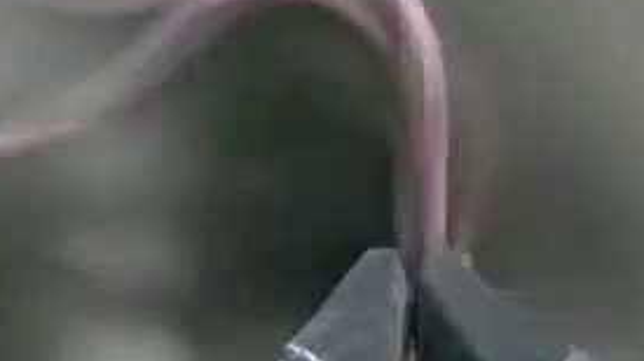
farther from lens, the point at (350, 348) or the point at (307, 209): the point at (307, 209)
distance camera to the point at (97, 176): 108 millimeters
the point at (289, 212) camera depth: 111 millimeters
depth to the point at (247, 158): 109 millimeters
